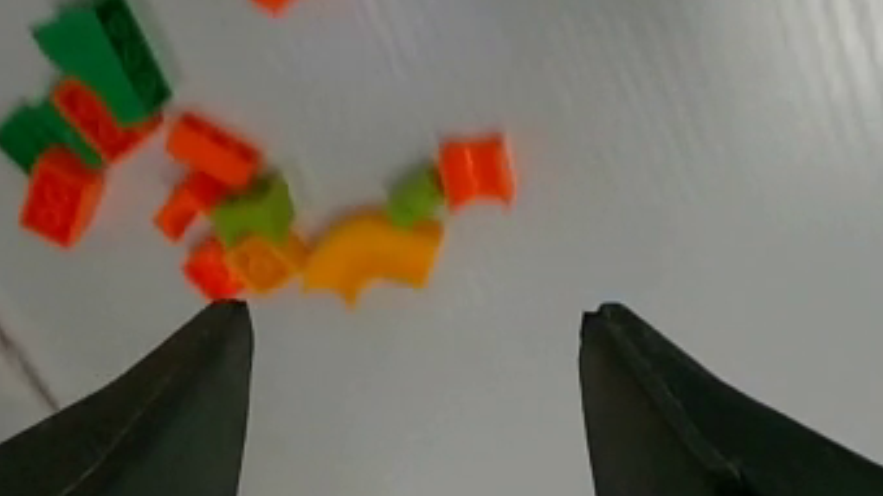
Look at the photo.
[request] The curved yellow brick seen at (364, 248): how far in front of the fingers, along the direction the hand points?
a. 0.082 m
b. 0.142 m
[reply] a
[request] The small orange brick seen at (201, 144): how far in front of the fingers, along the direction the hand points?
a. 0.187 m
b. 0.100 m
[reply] b
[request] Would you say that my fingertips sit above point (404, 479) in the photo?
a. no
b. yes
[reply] b
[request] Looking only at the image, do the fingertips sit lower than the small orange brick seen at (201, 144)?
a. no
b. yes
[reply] b
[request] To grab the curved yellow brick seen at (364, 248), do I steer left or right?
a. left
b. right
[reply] a
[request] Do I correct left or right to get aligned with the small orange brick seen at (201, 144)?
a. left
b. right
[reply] a
